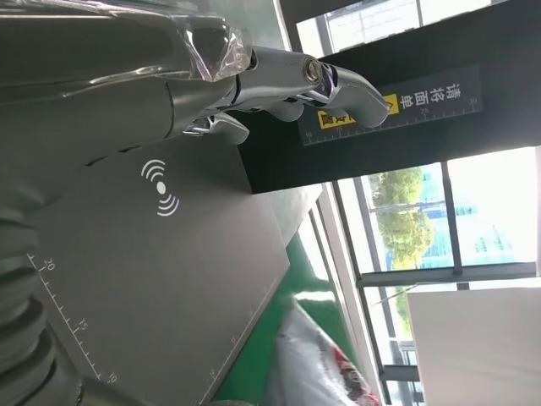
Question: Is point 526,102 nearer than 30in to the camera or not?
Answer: Yep.

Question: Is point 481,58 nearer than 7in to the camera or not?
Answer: Nope.

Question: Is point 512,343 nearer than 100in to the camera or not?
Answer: Yep.

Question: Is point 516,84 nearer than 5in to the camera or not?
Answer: Nope.

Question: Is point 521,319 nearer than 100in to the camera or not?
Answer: Yep.

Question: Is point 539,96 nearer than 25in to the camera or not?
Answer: Yep.

